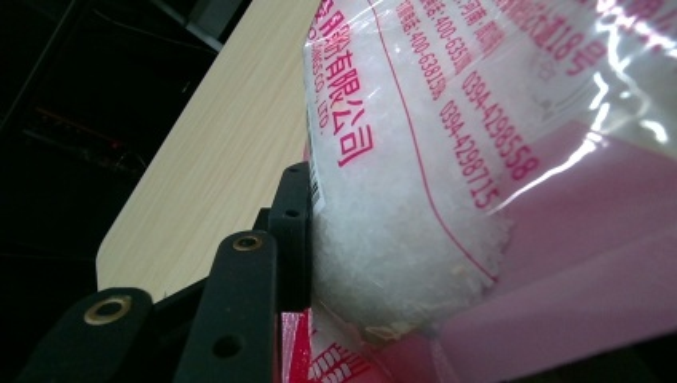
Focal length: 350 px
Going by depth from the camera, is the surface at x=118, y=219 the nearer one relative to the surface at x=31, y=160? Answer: Yes.
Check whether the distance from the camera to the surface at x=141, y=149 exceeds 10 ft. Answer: No.
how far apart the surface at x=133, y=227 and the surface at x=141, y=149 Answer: 5.1 ft.
